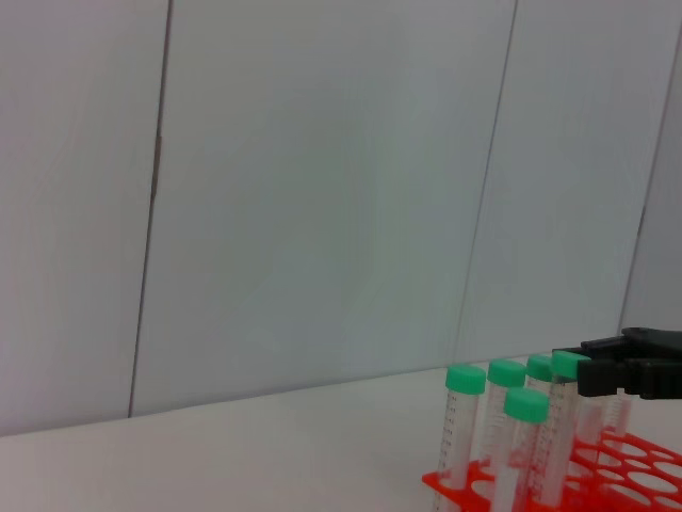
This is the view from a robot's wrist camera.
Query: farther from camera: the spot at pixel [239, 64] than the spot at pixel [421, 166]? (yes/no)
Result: No
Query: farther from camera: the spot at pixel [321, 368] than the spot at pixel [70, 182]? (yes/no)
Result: Yes
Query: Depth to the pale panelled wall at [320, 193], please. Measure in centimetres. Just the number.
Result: 60.0
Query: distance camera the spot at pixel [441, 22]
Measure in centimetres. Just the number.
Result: 64.6
